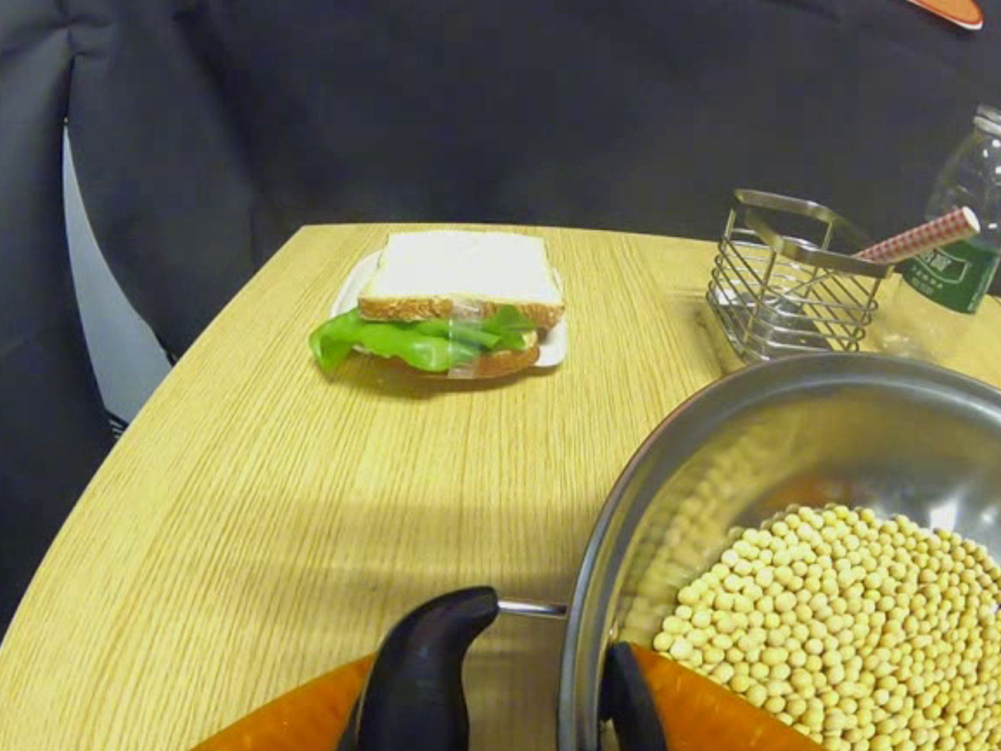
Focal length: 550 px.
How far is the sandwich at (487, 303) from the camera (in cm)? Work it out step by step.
Real size: about 9.7 cm
Endpoints: (356, 300), (561, 306)
Size in pixels = sqrt((561 - 356)^2 + (306 - 300)^2) = 205 px
Distance = focal length * real size / size in pixels = 550 * 9.7 / 205 = 26.0 cm
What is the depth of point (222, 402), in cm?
25.6
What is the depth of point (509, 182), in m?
0.496
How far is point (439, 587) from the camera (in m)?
0.185
